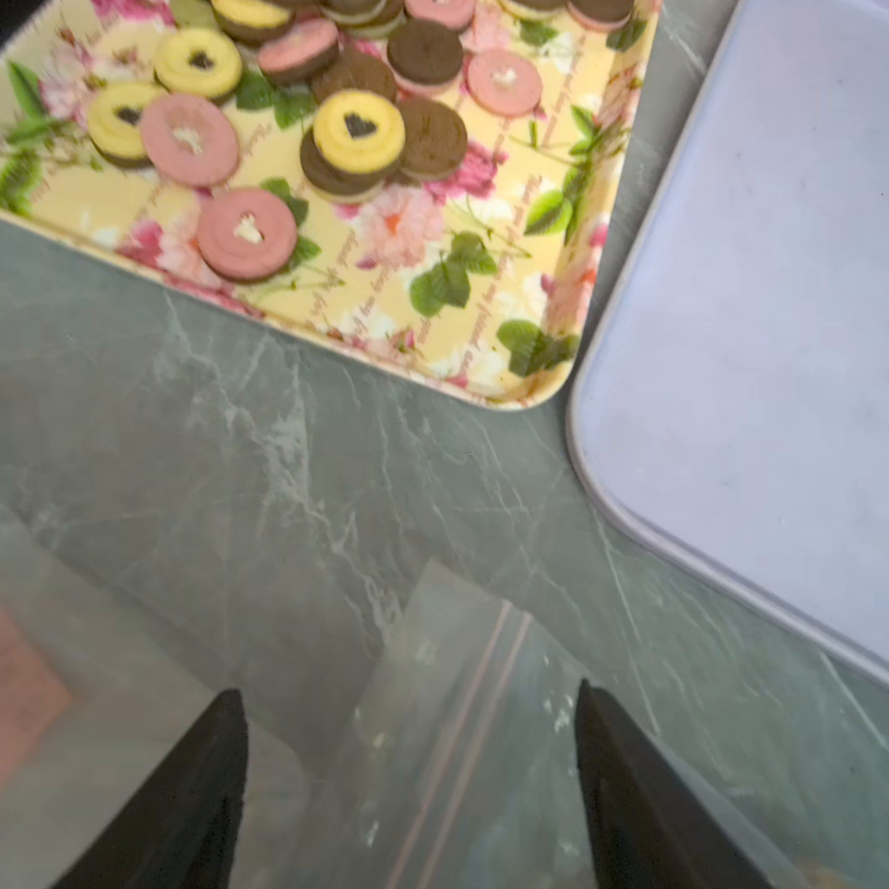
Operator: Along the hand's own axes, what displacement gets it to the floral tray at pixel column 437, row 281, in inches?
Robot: 0.3 inches to the right, 1.6 inches up, 4.8 inches forward
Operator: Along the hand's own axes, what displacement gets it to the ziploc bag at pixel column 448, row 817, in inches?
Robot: 0.3 inches to the right, 2.2 inches down, 0.6 inches forward
